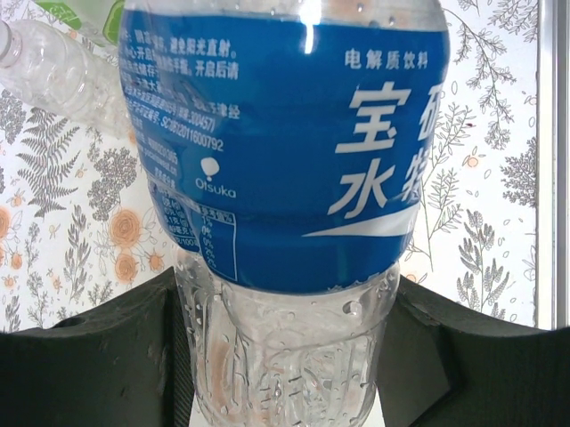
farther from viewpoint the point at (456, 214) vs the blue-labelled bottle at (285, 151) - The point at (456, 214)
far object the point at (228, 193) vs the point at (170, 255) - The point at (170, 255)
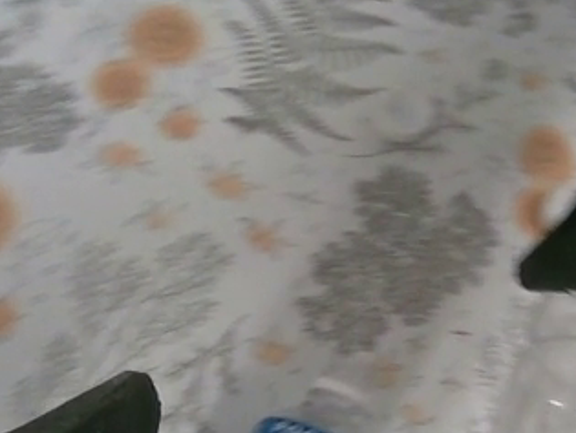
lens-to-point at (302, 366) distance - 368 mm
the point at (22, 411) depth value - 341 mm
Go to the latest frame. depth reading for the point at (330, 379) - 368 mm
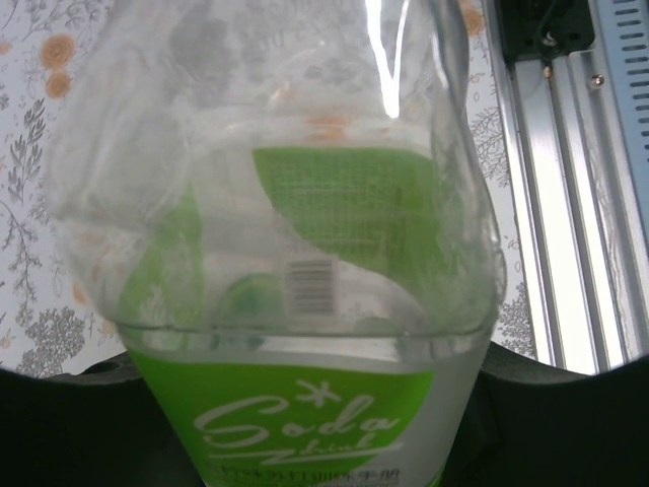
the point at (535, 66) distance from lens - 336 mm
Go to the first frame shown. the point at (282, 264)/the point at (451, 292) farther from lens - The point at (451, 292)
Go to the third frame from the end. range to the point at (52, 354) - 34 mm
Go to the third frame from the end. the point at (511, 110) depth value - 274 mm
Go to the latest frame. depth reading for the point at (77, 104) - 389 mm
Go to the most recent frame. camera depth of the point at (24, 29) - 426 mm
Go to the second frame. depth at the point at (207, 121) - 413 mm
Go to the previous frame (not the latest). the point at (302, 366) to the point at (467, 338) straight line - 94 mm
